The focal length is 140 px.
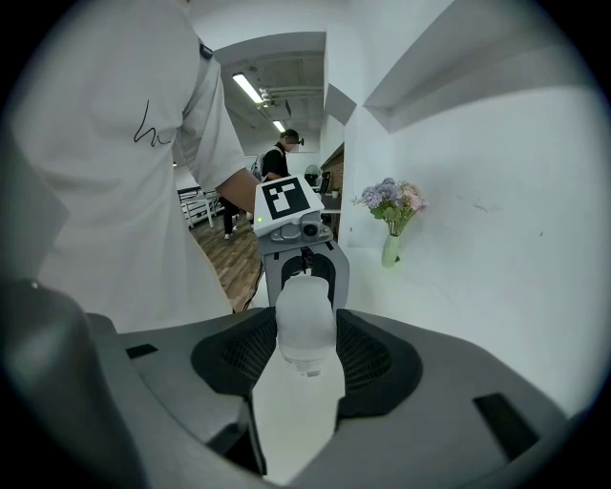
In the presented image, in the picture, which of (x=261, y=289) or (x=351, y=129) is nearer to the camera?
(x=261, y=289)

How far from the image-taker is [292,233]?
18.2 cm

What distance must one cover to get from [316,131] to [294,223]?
5.633 metres

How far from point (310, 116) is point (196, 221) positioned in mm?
4763

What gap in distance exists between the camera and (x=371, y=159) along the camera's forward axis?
2.316 ft

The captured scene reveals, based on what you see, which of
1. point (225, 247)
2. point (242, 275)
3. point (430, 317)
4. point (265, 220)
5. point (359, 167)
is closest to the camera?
point (265, 220)

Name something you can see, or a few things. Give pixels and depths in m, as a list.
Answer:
- lid [305, 320]: 0.089 m

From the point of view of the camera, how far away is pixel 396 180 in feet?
2.098

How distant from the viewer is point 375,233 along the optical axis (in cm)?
88.4

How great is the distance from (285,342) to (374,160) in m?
0.905

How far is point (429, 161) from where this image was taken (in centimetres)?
39.8

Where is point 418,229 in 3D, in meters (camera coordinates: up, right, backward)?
(0.049, 0.448, -0.494)

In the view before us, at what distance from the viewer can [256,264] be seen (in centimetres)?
198.5

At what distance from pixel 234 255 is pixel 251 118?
4.304m

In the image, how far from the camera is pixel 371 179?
751 mm

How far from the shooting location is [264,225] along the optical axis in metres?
0.168

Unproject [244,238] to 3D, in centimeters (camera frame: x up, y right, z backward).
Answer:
(7.4, -125.1, -277.7)

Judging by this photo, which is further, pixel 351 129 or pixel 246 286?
pixel 246 286
